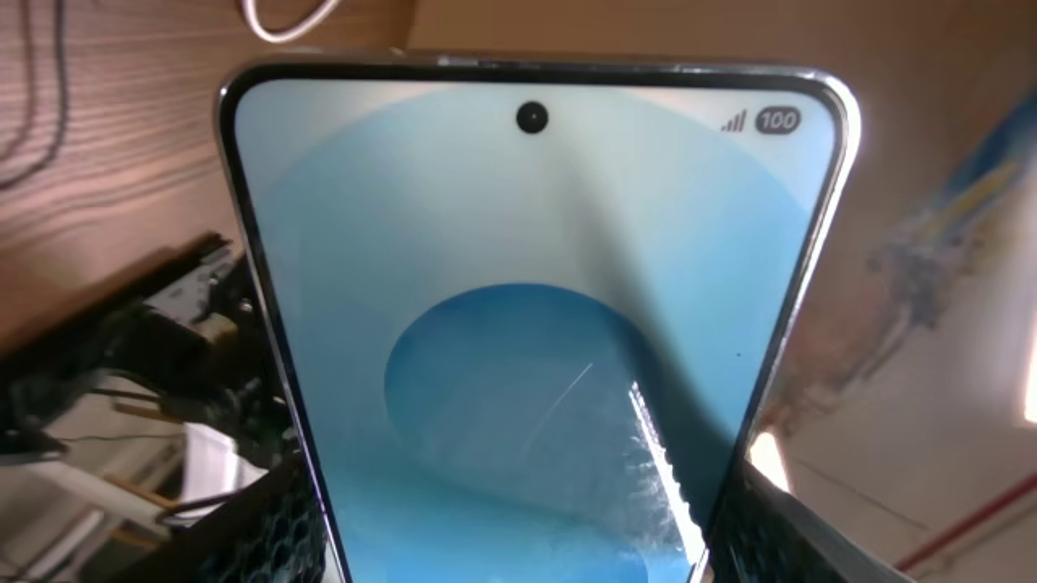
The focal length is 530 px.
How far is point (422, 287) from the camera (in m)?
0.072
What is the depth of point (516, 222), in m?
0.067
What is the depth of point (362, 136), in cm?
6.2
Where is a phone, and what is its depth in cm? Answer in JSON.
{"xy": [535, 227], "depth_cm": 6.7}
